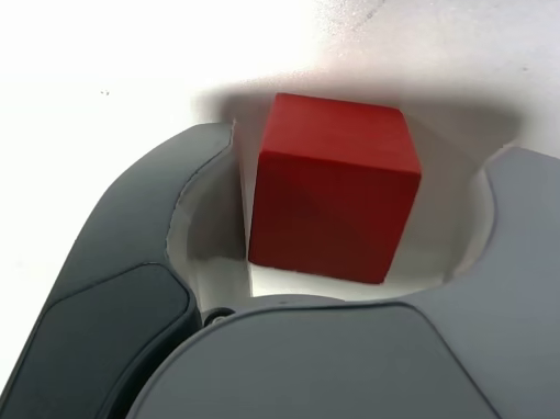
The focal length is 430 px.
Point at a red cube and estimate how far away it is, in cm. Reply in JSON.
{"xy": [338, 173], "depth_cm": 10.5}
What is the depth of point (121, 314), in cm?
6.8
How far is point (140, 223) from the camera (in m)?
0.085
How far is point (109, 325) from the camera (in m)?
0.066
